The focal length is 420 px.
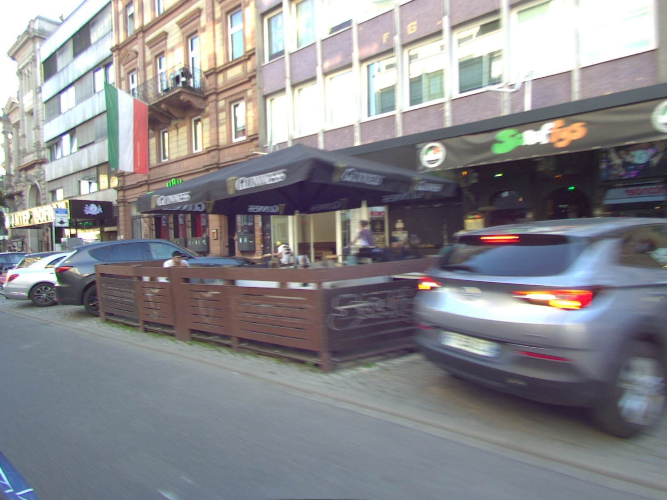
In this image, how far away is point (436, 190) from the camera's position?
7.25m

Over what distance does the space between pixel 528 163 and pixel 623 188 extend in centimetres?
192

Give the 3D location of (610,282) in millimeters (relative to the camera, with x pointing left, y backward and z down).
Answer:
(-1900, -2916, 217)

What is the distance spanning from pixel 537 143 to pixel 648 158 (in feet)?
8.18

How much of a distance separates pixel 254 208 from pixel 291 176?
461 centimetres

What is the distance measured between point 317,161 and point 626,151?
24.0 feet

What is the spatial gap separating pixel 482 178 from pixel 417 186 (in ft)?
15.7

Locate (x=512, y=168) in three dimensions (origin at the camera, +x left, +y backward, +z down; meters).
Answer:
(-4.36, -10.30, -1.94)

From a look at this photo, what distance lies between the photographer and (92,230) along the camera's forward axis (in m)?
30.5

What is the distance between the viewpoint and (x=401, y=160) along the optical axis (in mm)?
10951

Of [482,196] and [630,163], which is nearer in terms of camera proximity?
[630,163]

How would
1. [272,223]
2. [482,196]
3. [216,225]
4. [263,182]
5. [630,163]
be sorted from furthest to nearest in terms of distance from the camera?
[216,225], [272,223], [482,196], [630,163], [263,182]

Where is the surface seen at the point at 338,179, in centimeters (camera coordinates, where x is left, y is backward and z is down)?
(-5, -504, -83)

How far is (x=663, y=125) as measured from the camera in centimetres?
668

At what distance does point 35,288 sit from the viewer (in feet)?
36.5

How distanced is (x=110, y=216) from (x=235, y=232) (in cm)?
971

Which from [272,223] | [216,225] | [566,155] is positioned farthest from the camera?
[216,225]

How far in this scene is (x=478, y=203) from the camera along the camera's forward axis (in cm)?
1101

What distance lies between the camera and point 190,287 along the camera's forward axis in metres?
6.15

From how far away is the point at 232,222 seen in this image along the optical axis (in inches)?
714

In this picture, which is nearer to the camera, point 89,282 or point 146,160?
point 89,282

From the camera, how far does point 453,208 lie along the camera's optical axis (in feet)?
41.4

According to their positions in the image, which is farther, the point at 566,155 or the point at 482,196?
the point at 482,196
